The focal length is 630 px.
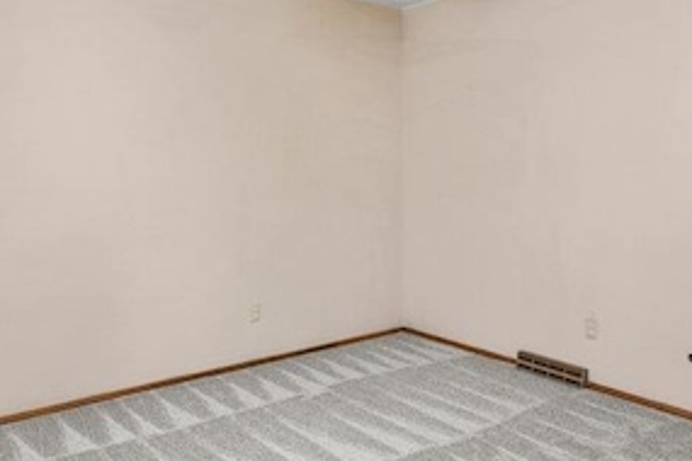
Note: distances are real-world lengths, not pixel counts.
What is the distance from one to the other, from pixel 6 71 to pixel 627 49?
319 cm

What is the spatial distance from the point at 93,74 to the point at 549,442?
9.61 ft

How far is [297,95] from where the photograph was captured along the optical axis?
416 centimetres

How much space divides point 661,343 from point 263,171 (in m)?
2.50

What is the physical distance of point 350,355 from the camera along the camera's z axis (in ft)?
14.1

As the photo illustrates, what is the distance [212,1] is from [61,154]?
1.25 meters

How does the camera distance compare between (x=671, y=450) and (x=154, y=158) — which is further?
(x=154, y=158)

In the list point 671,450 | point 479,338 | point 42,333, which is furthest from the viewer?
point 479,338

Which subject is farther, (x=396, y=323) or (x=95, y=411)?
(x=396, y=323)

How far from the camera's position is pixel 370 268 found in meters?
4.67

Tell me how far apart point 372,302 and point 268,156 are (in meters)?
1.37

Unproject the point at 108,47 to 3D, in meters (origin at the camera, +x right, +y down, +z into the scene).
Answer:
(-1.28, -1.01, 3.39)

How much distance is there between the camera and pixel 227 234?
155 inches

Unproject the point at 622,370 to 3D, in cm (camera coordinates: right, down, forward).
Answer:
(150, 74, 342)

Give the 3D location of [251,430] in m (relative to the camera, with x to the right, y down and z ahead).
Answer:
(-0.44, 0.93, 3.14)

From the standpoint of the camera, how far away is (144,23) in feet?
11.5

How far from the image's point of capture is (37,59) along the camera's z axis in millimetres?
3198

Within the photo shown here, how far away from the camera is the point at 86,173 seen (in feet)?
11.2

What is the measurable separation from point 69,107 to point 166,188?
2.22ft

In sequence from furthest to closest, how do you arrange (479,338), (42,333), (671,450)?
(479,338) > (42,333) > (671,450)

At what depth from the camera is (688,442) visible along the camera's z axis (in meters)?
2.89

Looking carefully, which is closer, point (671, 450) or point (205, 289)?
point (671, 450)

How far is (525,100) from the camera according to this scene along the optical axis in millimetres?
3800
